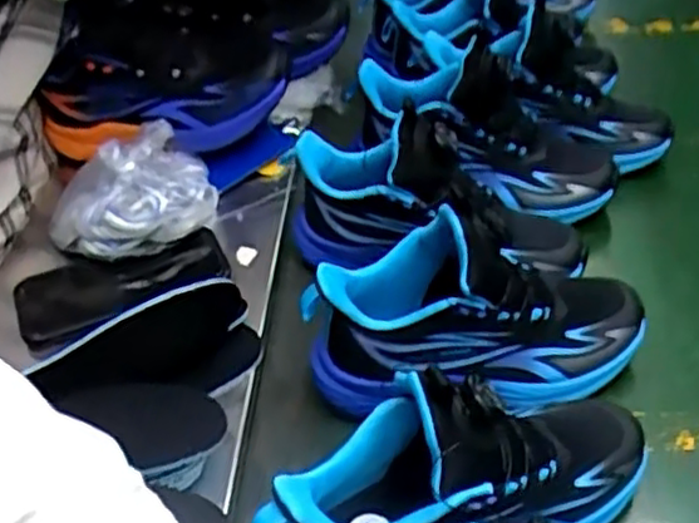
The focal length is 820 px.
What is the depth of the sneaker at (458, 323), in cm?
54.9
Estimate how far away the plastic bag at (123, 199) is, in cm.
67.2
